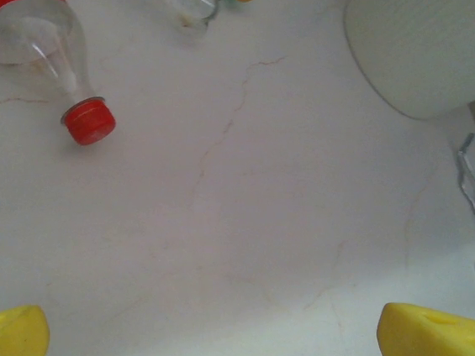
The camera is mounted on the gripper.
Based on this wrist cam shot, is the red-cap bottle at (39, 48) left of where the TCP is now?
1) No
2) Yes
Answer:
2)
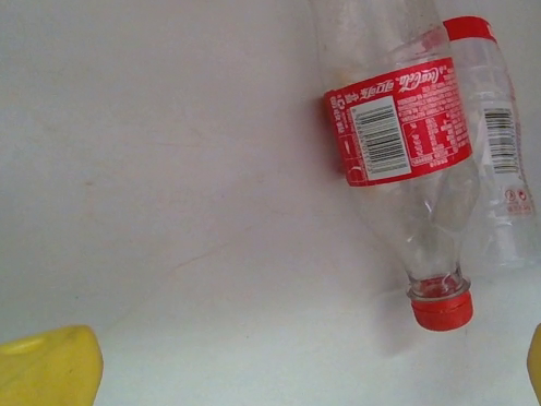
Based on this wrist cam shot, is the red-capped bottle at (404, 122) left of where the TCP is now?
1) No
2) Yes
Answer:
1)
